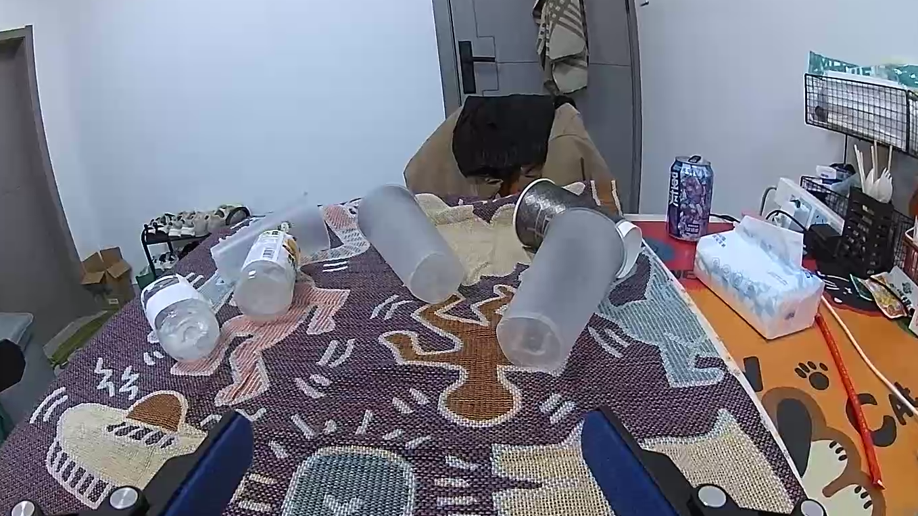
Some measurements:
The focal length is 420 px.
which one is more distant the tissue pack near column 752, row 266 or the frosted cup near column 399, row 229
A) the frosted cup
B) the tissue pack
A)
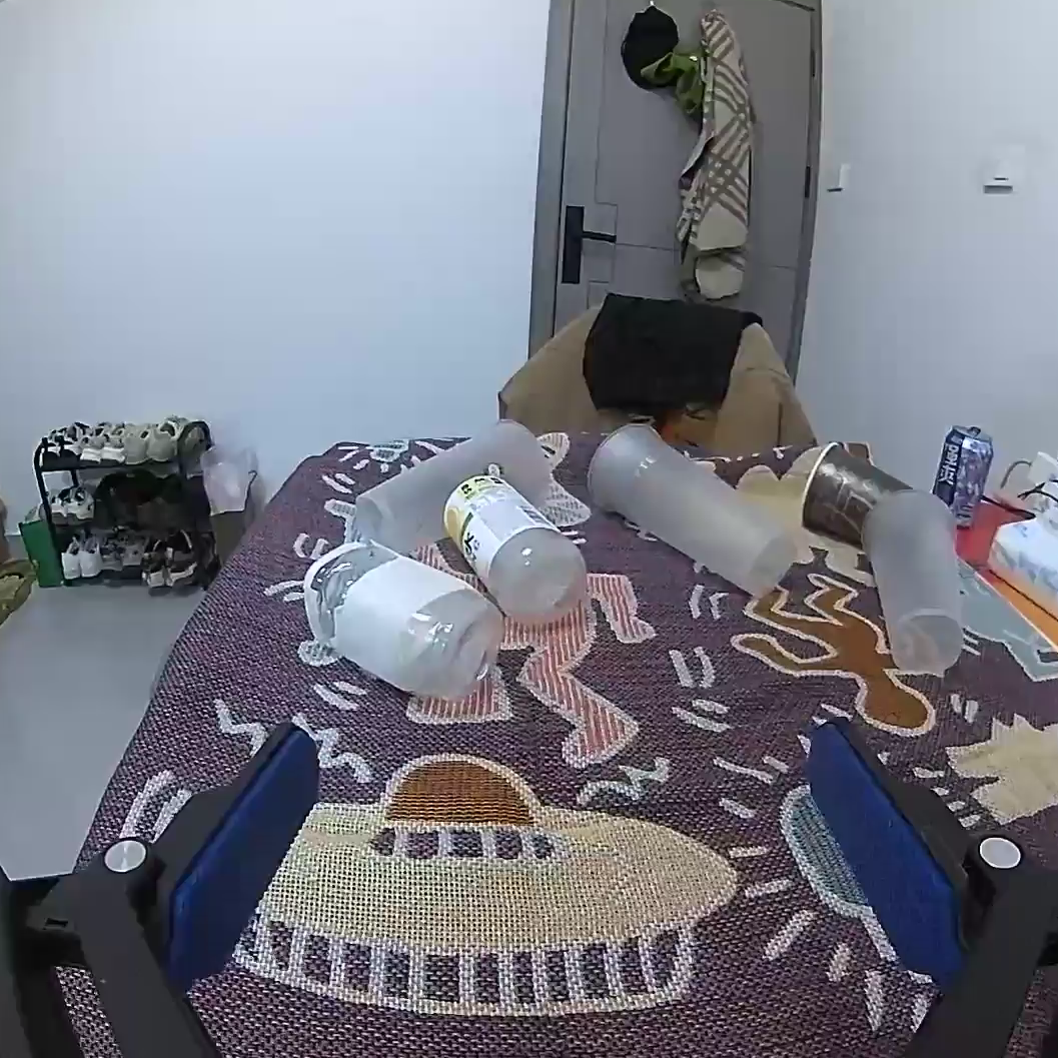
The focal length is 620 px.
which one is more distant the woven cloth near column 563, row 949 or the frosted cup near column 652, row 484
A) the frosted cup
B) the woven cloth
A)
